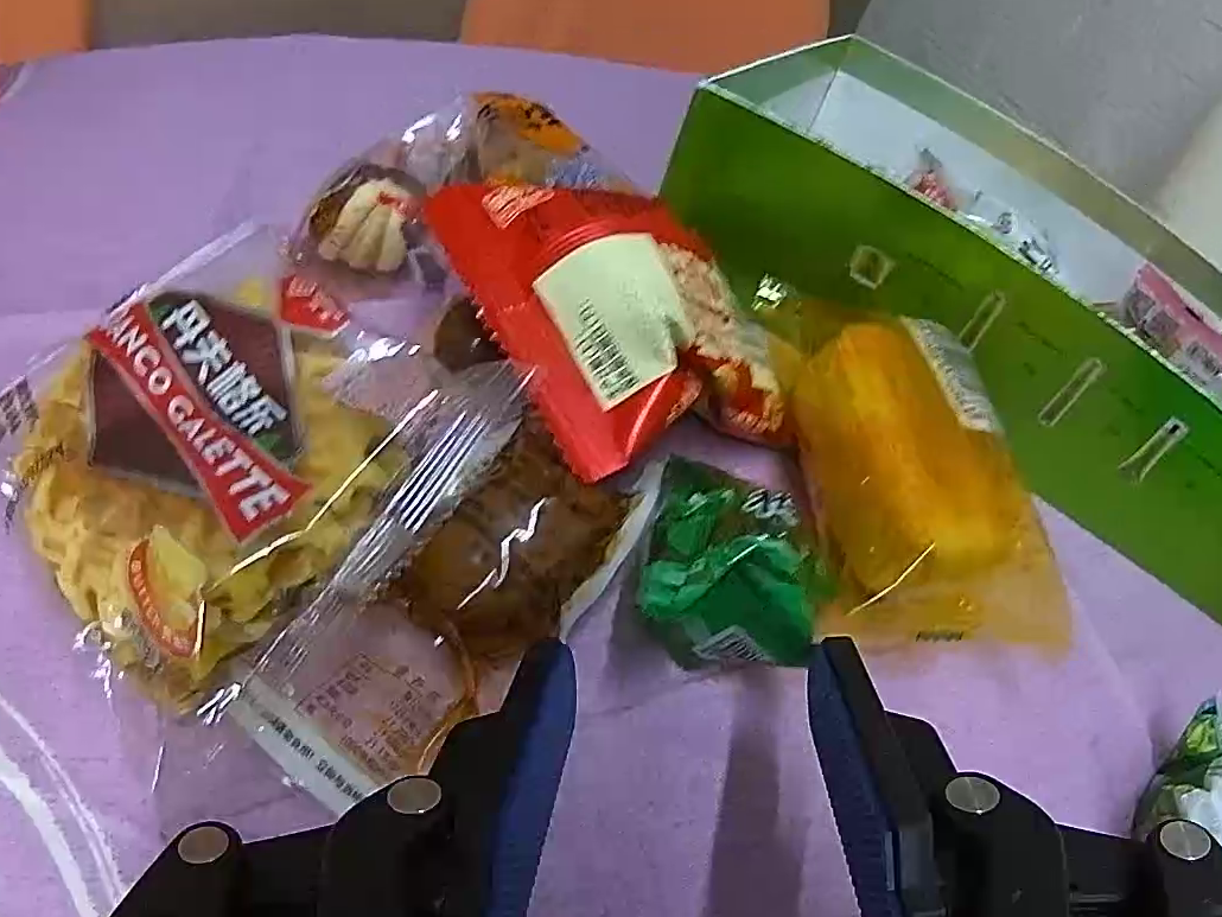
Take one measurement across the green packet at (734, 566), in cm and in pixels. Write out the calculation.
True size ≈ 3.8 cm
Edges: (710, 667), (755, 485)
Size in pixels = √((755 - 710)² + (667 - 485)²) = 187 px
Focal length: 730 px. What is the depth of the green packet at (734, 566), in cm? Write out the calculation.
Depth = focal length × true size / size in pixels = 730 × 3.8 / 187 = 14.8 cm
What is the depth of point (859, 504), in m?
0.16
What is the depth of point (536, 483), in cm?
13.4
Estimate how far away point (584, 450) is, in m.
0.13
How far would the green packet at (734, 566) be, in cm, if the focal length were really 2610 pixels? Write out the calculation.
Depth = focal length × true size / size in pixels = 2610 × 3.8 / 187 = 53.0 cm
